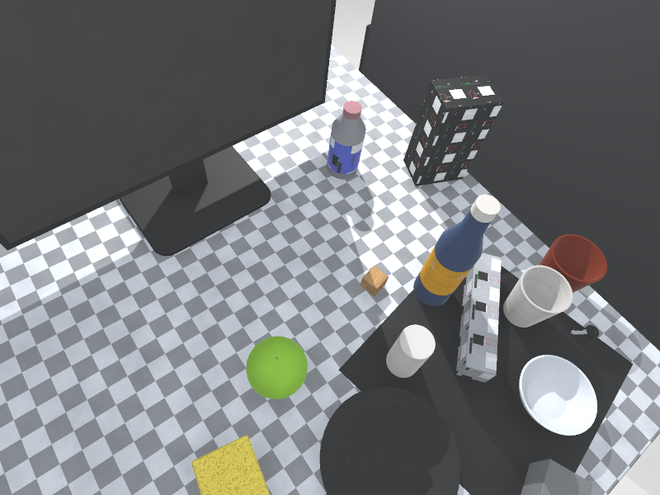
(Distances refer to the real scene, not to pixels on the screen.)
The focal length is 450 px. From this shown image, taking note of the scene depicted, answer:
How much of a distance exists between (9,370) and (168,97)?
1.390ft

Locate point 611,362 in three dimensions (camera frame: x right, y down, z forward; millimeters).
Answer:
(437, 179, 694)

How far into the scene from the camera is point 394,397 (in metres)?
0.620

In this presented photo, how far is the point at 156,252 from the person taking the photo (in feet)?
2.337

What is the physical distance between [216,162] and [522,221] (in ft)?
2.461

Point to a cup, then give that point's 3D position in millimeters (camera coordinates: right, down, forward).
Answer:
(576, 261), at (402, 22, 732)

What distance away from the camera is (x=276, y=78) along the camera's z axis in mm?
692

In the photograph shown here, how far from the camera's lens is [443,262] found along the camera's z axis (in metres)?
0.614

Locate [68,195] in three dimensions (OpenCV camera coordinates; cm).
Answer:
(-35.1, -7.0, 60.0)

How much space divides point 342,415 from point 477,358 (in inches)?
8.08

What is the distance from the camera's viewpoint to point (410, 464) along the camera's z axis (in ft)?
1.924

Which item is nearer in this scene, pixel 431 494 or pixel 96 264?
pixel 431 494

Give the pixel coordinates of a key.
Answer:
(587, 331)

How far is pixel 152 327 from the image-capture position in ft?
2.136

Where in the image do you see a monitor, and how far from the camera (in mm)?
[148, 108], 583 mm

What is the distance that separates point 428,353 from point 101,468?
1.422 feet

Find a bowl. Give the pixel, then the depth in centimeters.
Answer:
(558,395), 65.4 centimeters

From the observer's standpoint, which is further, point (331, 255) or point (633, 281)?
point (633, 281)

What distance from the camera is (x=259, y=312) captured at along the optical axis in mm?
680

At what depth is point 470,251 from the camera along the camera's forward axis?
0.583 m
